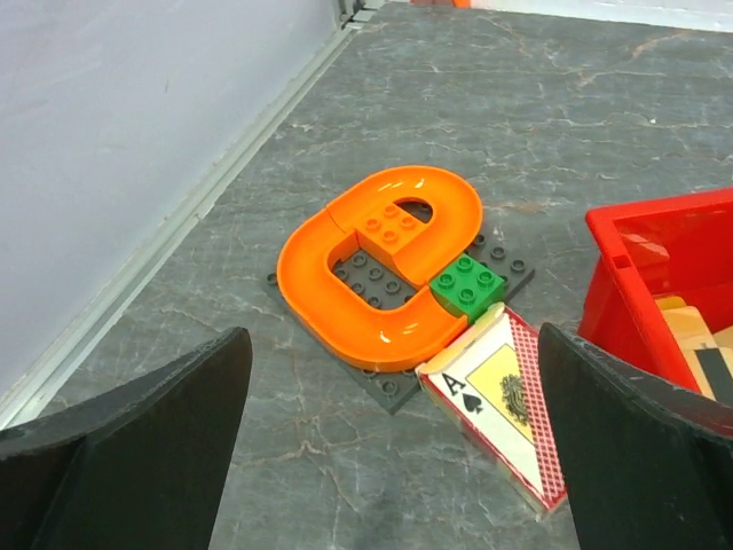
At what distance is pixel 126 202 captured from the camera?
16.64 inches

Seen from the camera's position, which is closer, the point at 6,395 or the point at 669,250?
the point at 669,250

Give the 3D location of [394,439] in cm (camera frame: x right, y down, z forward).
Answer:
(1.5, 8.8, 26.3)

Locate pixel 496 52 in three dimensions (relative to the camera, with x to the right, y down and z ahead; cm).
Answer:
(12.6, -21.5, 46.9)

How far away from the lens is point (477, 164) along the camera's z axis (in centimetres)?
38.0

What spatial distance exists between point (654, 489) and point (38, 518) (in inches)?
3.55

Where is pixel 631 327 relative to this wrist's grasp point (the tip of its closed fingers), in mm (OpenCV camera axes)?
(113, 5, 68)

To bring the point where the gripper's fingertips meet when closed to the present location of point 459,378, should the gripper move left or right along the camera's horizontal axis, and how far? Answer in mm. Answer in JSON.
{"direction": "right", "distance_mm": 40}

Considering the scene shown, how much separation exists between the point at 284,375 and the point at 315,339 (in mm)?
28

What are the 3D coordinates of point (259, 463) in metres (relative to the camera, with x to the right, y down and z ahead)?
(-0.057, 0.101, 0.268)

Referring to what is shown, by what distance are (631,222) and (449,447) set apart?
0.14m

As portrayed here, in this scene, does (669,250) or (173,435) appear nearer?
(173,435)

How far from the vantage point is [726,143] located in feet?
1.15

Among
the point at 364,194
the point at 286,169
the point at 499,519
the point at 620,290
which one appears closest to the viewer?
the point at 620,290

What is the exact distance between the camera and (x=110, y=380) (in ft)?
1.03

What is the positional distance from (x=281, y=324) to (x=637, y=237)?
212mm

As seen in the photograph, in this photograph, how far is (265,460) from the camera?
0.881 ft

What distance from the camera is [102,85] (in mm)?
379

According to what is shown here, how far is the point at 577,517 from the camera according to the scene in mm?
115

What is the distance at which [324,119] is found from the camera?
0.44 m

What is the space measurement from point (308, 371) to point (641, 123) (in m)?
0.32

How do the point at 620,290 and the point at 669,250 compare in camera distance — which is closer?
the point at 620,290

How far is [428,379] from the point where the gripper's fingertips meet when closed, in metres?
0.12

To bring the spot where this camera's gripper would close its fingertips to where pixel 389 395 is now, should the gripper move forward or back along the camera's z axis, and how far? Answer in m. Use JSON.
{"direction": "forward", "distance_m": 0.119}

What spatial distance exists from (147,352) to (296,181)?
0.17 meters

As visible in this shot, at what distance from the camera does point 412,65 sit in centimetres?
47.6

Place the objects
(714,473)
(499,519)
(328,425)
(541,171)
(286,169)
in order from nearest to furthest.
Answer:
(714,473) < (499,519) < (328,425) < (541,171) < (286,169)
